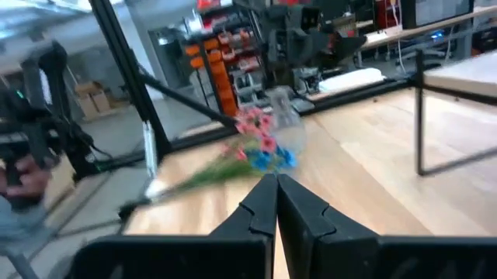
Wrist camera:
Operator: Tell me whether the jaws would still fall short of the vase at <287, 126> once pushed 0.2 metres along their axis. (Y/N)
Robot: Y.
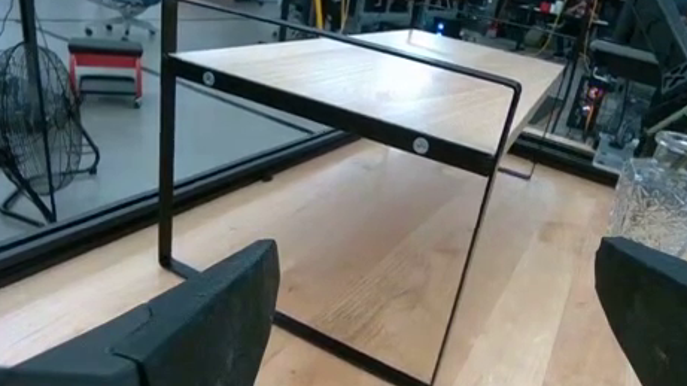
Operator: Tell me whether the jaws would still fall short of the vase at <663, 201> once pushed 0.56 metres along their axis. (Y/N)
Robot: N.
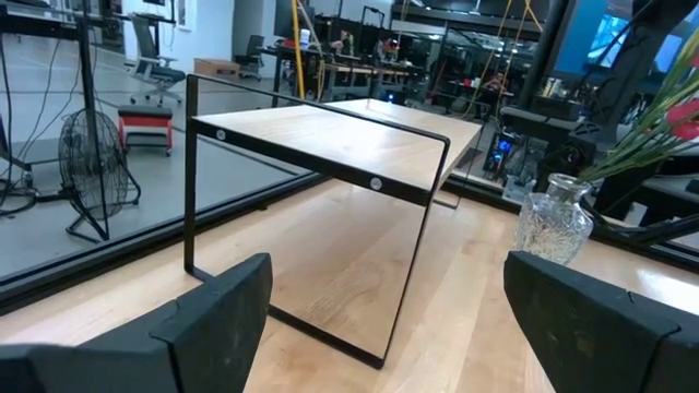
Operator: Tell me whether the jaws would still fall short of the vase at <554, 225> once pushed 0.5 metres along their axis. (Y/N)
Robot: N.
